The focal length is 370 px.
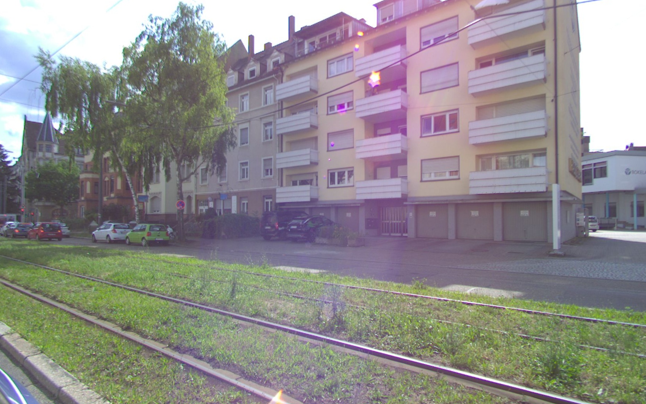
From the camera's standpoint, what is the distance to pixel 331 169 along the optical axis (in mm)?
28613

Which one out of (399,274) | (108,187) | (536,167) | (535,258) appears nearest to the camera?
(399,274)

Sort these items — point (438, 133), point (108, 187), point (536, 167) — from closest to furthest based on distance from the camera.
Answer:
point (536, 167), point (438, 133), point (108, 187)

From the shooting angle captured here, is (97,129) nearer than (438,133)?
No

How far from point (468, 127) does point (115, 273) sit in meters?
20.1

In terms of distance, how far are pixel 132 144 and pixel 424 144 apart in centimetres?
2255

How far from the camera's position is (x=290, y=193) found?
97.8 feet

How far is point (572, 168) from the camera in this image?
68.7 feet

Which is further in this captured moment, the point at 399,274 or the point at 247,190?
the point at 247,190

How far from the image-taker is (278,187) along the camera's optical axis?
31.9 metres

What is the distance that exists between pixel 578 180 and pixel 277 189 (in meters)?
21.9

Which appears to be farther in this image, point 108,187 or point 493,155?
point 108,187

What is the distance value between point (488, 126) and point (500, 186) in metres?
3.25

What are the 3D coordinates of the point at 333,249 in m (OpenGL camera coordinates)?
(0.55, -2.46, -19.68)

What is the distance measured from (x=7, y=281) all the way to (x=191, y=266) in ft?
14.5

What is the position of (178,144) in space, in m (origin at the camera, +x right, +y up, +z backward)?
(-9.88, 3.80, -25.00)

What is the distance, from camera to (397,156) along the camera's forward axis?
83.6ft

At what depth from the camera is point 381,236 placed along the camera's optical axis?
90.1 feet

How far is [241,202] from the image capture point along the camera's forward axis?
35395 millimetres

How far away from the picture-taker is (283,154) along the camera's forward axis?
99.6ft

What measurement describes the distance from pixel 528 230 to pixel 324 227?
1162cm

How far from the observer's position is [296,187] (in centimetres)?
2937

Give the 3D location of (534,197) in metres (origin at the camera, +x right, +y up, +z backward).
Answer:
(11.19, 0.25, -19.97)
